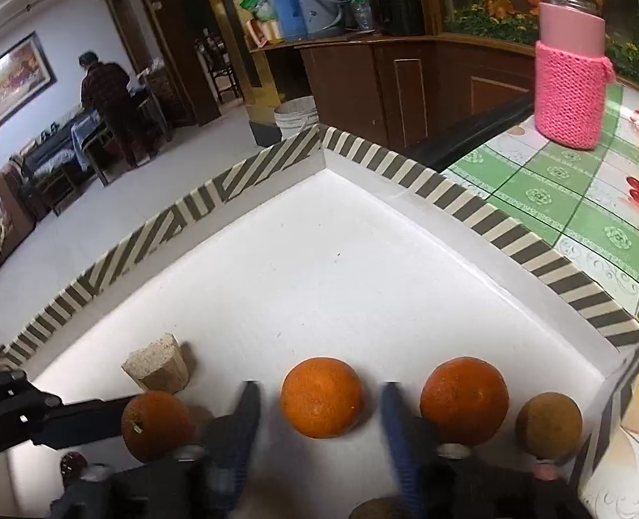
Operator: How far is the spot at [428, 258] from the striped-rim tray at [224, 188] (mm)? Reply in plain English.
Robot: The spot at [428, 258] and the striped-rim tray at [224, 188] sit about 126 mm from each other.
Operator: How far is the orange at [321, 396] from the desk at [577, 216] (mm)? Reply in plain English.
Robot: The orange at [321, 396] and the desk at [577, 216] sit about 215 mm from each other.
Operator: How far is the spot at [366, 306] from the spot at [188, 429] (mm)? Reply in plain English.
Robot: The spot at [366, 306] and the spot at [188, 429] sit about 97 mm from each other.
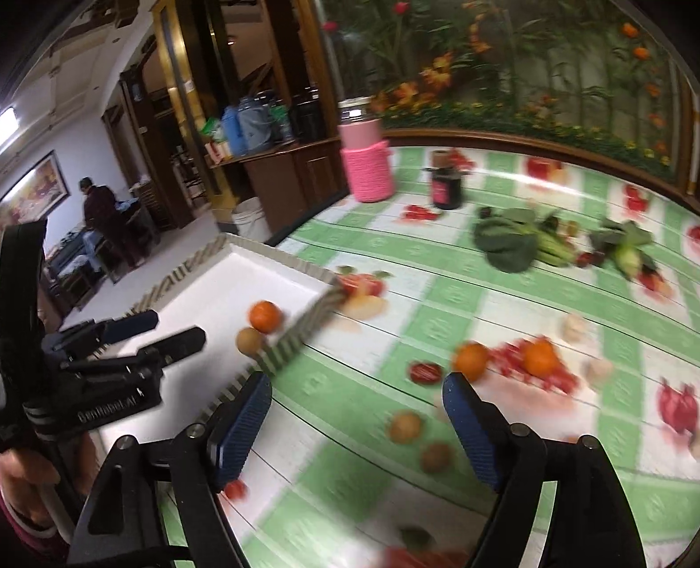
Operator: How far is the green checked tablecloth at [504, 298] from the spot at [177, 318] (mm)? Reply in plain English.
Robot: The green checked tablecloth at [504, 298] and the spot at [177, 318] sit about 388 mm from each other.
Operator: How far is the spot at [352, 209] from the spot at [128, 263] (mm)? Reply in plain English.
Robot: The spot at [352, 209] and the spot at [128, 263] sit about 3606 mm from each other.
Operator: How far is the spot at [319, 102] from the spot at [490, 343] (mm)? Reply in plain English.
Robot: The spot at [319, 102] and the spot at [490, 343] sit about 1446 mm from each other.
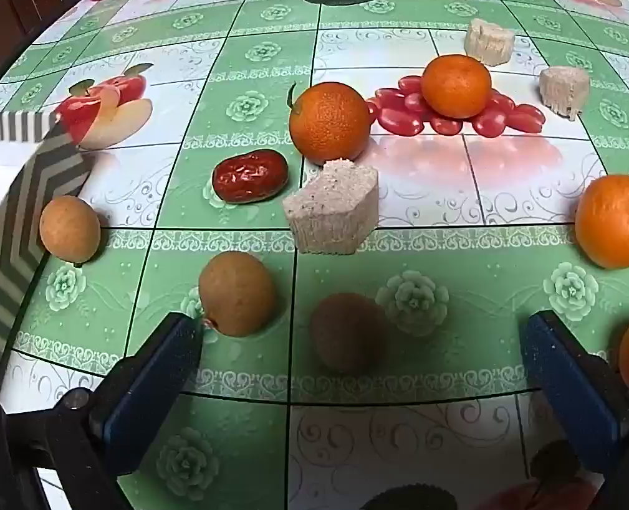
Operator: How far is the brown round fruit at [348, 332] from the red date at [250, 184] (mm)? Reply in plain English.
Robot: The brown round fruit at [348, 332] and the red date at [250, 184] sit about 65 mm from each other.
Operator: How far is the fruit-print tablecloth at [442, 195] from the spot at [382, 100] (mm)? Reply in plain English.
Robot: The fruit-print tablecloth at [442, 195] and the spot at [382, 100] sit about 60 mm from each other.
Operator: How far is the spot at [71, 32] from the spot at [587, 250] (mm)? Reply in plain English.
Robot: The spot at [71, 32] and the spot at [587, 250] sit about 424 mm from each other.
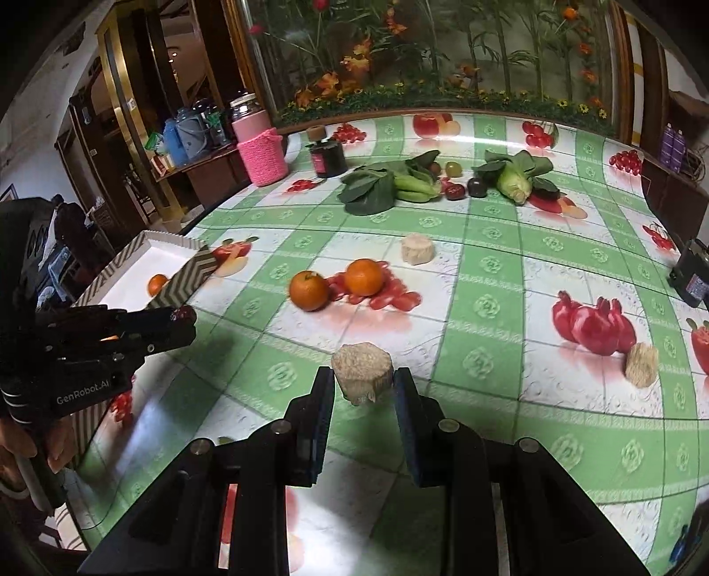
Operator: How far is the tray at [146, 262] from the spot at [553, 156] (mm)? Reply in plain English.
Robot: The tray at [146, 262] and the spot at [553, 156] sit about 719 mm from each other.
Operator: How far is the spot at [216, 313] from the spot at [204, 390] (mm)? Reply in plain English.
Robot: The spot at [216, 313] and the spot at [204, 390] sit about 87 mm from each other.
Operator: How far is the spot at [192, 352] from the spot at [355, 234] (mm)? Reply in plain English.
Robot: The spot at [192, 352] and the spot at [355, 234] sit about 203 mm from each other.
